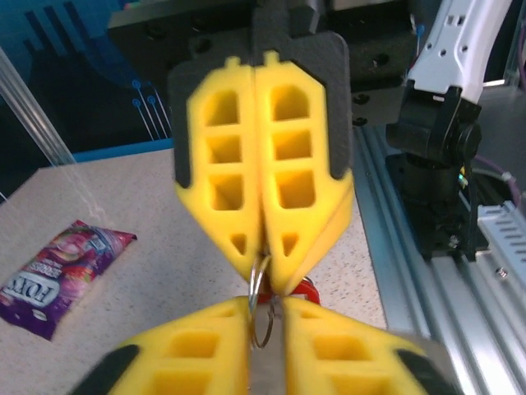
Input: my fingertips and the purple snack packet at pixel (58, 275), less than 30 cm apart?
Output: Nope.
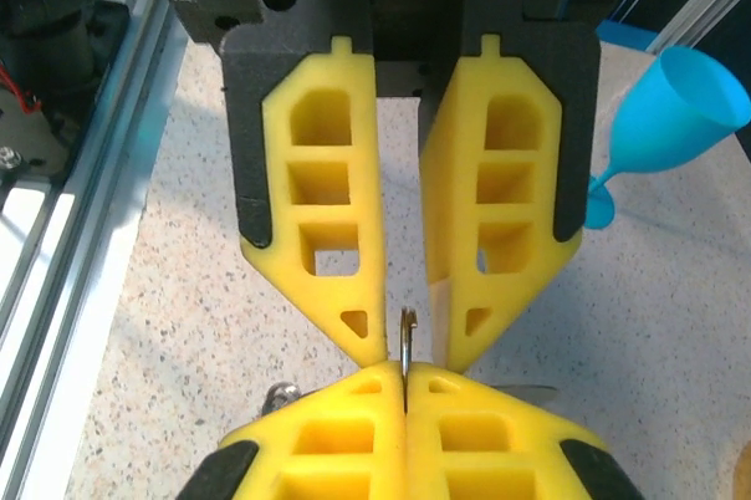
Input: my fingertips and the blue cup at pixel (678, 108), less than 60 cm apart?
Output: Yep.
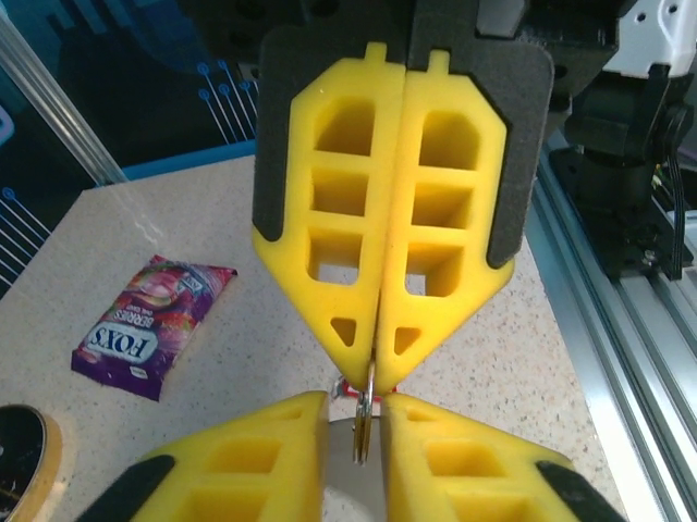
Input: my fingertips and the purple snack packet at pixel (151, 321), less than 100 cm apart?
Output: Yep.
